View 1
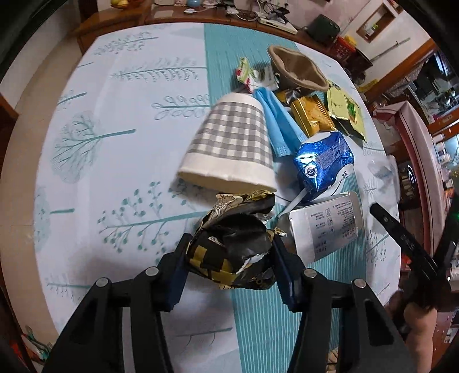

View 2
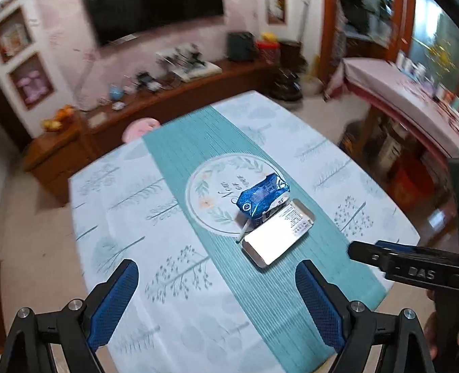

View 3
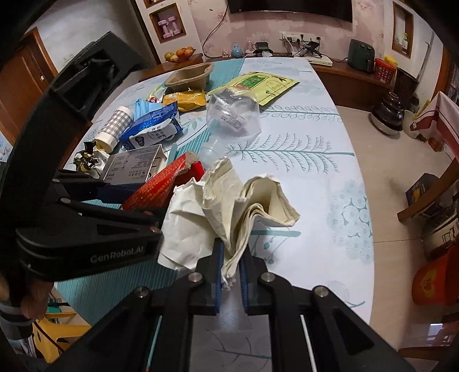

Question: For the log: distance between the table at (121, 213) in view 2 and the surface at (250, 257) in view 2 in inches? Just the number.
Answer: 11.0

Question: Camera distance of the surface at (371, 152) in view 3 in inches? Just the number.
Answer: 36.2

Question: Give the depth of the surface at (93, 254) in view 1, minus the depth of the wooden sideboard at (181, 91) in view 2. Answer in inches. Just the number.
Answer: -49.5

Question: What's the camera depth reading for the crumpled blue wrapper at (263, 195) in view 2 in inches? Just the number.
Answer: 14.3

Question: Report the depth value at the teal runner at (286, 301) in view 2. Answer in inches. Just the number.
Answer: 11.2

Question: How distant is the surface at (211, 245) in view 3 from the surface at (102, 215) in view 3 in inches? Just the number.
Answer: 2.8

